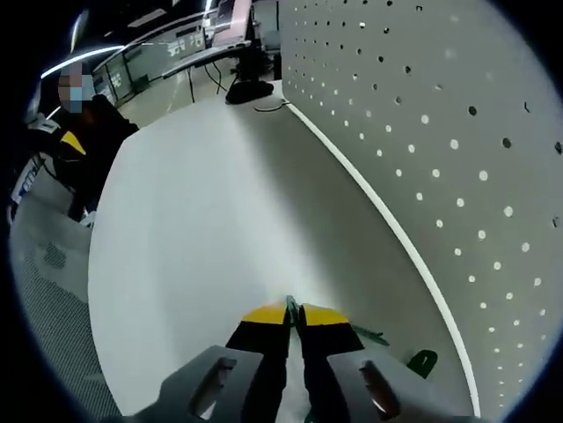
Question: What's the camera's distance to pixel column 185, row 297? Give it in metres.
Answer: 0.127

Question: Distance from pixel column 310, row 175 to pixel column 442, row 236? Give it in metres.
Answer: 0.141

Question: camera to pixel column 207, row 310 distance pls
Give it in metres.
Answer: 0.122

